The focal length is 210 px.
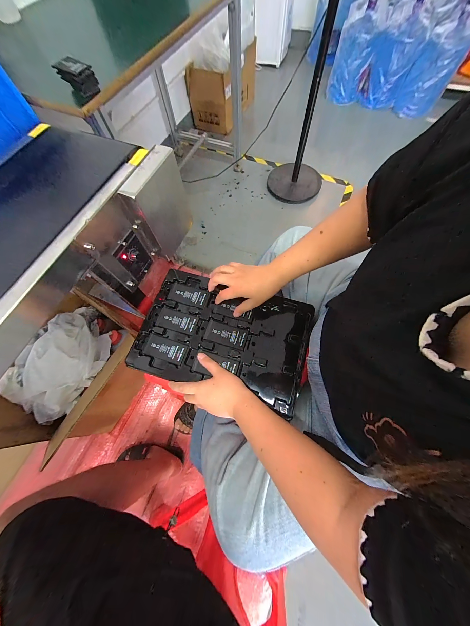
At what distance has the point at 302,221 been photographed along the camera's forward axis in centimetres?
130.6

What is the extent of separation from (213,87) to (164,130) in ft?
1.456

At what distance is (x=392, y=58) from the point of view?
4.654ft

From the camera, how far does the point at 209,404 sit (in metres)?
0.366

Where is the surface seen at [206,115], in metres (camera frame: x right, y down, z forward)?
(-0.204, -1.420, 1.518)

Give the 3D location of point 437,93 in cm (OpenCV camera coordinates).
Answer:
(145.1, -157.3, 151.2)

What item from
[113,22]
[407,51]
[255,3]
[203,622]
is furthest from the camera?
[255,3]

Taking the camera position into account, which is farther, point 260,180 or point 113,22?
point 260,180

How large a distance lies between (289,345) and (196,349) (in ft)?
0.602

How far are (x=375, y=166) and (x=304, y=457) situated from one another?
9.377ft

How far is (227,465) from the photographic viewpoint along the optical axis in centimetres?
41.3

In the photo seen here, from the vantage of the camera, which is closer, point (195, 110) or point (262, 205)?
point (262, 205)

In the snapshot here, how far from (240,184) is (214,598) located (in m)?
1.713

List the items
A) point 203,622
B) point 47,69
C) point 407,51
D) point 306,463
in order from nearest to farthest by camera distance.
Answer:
point 306,463
point 203,622
point 47,69
point 407,51

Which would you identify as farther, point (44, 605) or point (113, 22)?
point (113, 22)

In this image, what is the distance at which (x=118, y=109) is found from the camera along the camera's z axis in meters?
1.110

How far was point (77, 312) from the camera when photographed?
76.3 centimetres

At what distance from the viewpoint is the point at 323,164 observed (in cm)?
223.0

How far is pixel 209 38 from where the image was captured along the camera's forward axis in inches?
47.77

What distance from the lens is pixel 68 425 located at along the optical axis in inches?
21.47

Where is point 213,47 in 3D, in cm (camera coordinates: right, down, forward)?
(-12.6, -158.2, 125.6)

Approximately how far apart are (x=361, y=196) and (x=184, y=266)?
978 mm

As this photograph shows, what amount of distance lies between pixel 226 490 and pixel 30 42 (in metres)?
1.356
